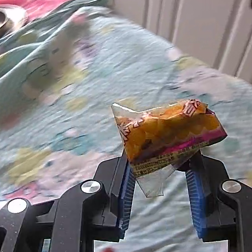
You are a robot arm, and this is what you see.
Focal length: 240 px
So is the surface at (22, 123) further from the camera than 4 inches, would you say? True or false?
true
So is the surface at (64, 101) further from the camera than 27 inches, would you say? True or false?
false
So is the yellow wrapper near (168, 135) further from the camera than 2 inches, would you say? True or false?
true
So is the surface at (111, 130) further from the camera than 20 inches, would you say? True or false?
false
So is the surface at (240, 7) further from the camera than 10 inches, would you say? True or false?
true
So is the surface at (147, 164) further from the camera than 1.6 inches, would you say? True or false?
true
